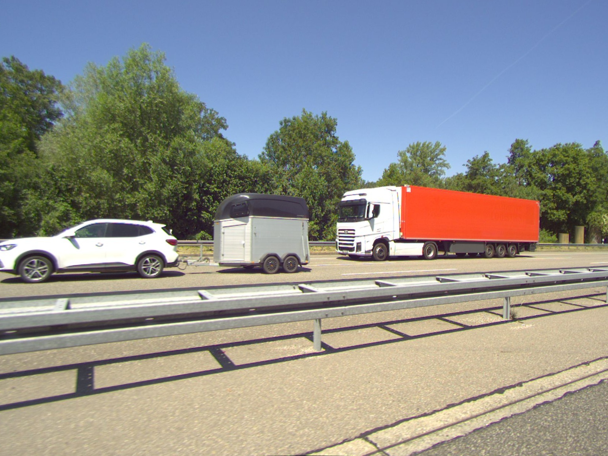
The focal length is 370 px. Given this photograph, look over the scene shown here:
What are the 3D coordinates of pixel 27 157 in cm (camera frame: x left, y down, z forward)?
(1662, -406, 2270)

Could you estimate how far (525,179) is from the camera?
2034 inches

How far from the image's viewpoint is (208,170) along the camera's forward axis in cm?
2530

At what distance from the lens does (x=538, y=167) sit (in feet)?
170

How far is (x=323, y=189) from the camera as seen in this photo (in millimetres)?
28906

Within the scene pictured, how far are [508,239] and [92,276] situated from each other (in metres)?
25.4

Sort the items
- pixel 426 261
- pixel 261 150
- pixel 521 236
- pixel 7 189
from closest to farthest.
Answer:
pixel 426 261 < pixel 7 189 < pixel 521 236 < pixel 261 150

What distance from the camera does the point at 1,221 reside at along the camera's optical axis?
65.7 ft

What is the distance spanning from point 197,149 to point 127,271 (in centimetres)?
1451

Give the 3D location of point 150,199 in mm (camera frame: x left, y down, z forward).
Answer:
(8985, -1578, 21994)

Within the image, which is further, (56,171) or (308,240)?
(56,171)

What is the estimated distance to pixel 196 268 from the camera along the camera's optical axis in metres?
13.0

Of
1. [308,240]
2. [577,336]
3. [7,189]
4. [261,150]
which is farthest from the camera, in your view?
[261,150]

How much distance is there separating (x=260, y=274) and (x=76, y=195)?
15.7 metres

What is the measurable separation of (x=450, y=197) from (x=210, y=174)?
50.7 ft

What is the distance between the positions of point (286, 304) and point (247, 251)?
9.20m

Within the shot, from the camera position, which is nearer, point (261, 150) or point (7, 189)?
point (7, 189)

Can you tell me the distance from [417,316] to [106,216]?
2230 cm

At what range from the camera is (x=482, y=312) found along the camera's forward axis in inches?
265

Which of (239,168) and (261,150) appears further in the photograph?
(261,150)

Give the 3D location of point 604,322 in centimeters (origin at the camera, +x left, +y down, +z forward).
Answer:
(-515, 154, 634)

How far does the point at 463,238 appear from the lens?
23917 mm

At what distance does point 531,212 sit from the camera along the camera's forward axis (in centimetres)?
2726
